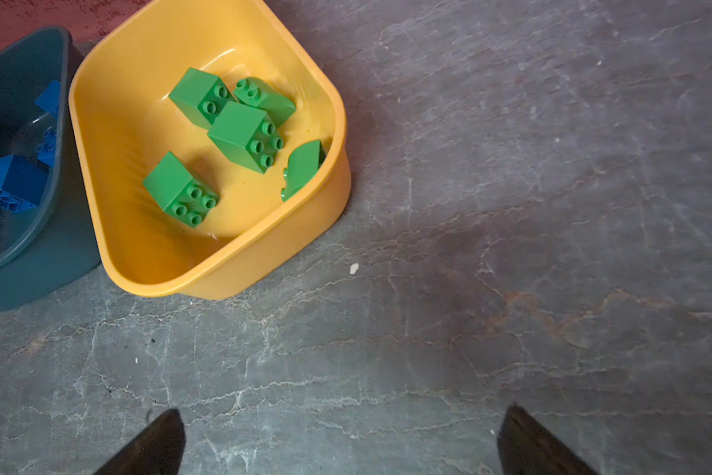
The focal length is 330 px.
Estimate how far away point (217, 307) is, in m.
0.234
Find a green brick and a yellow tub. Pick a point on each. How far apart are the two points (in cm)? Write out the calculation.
Green brick: pixel (183, 195), depth ≈ 23.6 cm
Yellow tub: pixel (209, 26), depth ≈ 29.8 cm
Difference in the image plane ≈ 15.4 cm
Depth difference = 29.8 − 23.6 = 6.2 cm
Total distance = √(difference in the image plane² + depth difference²) = √(15.4² + 6.2²) = 16.6 cm
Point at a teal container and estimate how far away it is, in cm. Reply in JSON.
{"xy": [32, 243], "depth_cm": 22.0}
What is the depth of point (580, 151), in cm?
20.0
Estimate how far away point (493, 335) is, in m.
0.180
